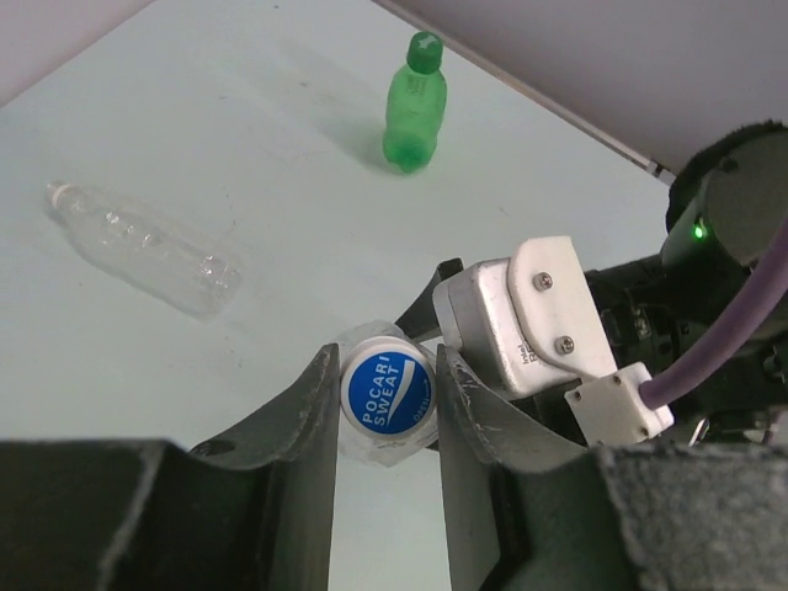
At the same range, which of the green bottle at (416, 92) or the green cap at (425, 52) would return fewer points to a depth camera?
Answer: The green cap
With a close-up lens at one fixed working distance, which of the green cap at (425, 52) or the green bottle at (416, 92) would take more scanning to image completely?
Answer: The green bottle
